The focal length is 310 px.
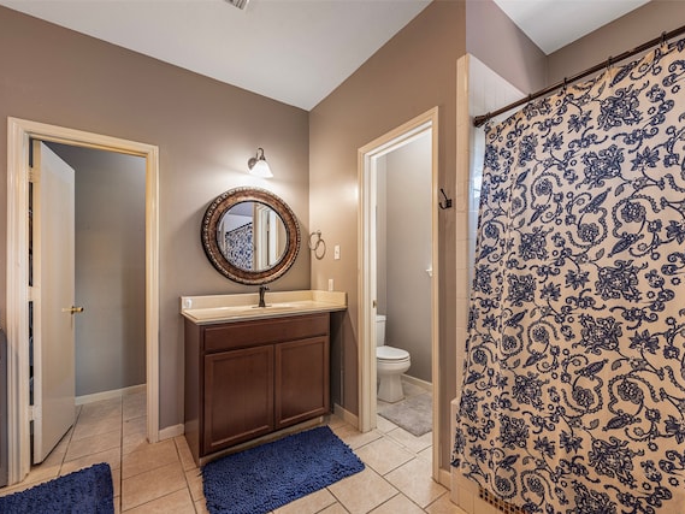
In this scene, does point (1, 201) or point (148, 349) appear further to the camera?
point (148, 349)

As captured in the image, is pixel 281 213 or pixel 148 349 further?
pixel 281 213

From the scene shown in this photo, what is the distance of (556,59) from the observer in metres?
2.08

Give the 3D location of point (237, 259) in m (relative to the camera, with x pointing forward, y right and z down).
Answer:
(2.49, -0.84, 0.02)

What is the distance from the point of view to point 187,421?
213cm

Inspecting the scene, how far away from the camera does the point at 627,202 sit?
1057 millimetres

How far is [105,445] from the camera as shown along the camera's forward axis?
2.09 metres

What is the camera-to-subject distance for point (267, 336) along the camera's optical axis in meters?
2.05

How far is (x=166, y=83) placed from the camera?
2.27 m

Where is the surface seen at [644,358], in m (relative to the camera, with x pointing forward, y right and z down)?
(1.00, 1.02, 0.34)

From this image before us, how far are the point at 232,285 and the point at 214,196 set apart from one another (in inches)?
28.2

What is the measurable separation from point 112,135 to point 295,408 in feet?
7.30

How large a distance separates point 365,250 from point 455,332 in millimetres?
893

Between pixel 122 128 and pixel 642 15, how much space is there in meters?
3.25

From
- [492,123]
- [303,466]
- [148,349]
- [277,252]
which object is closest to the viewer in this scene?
[492,123]

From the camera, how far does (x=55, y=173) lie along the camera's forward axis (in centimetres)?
209

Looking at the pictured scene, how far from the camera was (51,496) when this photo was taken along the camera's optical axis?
162 centimetres

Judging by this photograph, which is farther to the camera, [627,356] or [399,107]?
[399,107]

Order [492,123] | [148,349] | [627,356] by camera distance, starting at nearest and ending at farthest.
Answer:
[627,356] < [492,123] < [148,349]

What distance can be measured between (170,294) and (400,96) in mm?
2081

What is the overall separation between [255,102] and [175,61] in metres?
0.61

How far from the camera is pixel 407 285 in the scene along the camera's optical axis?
3.22 meters

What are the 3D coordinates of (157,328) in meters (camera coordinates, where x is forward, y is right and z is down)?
(2.17, -1.29, 0.50)
